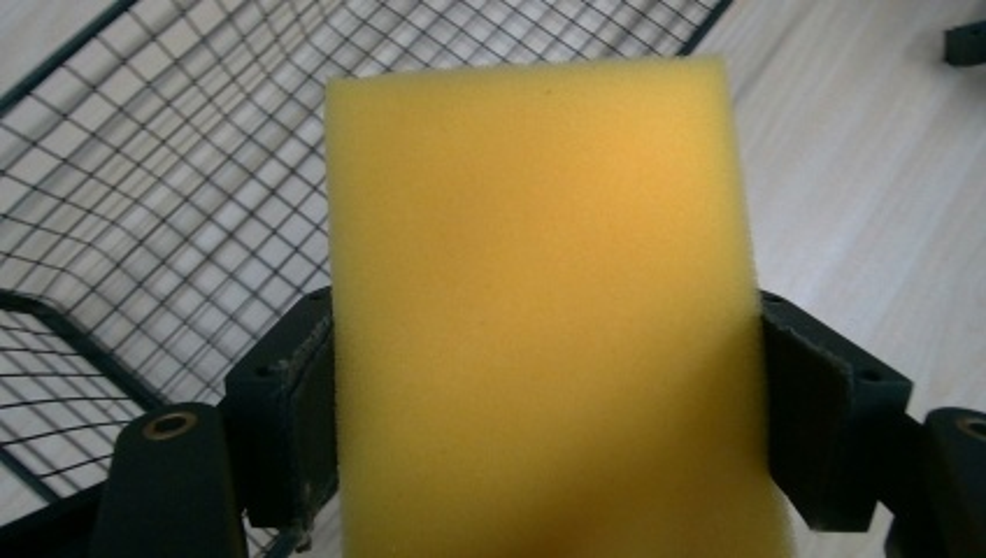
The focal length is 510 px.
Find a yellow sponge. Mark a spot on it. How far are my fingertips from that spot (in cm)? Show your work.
Where the fingertips would meet: pixel (536, 312), depth ~ 11.4 cm
Yellow sponge: pixel (536, 315), depth ~ 7.1 cm
Ahead = object depth - fingertip depth = 7.1 - 11.4 = -4.3 cm
Right of the fingertips ~ -0.4 cm
Down from the fingertips ~ -0.2 cm
Total distance = sqrt(ahead**2 + right**2 + down**2) = sqrt((-4.3)**2 + (-0.4)**2 + (-0.2)**2) = 4.3 cm
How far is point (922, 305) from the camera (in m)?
0.231
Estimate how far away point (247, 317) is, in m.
0.211
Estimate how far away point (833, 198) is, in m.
0.239
